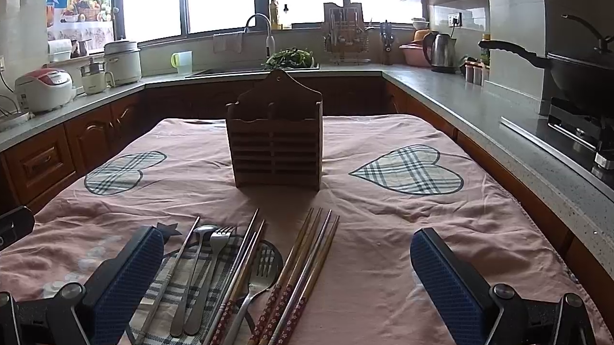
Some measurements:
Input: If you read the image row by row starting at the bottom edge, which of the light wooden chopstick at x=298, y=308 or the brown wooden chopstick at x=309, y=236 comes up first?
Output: The light wooden chopstick.
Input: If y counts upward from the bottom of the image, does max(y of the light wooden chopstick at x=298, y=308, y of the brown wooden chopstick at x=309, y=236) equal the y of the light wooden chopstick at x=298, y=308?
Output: No.
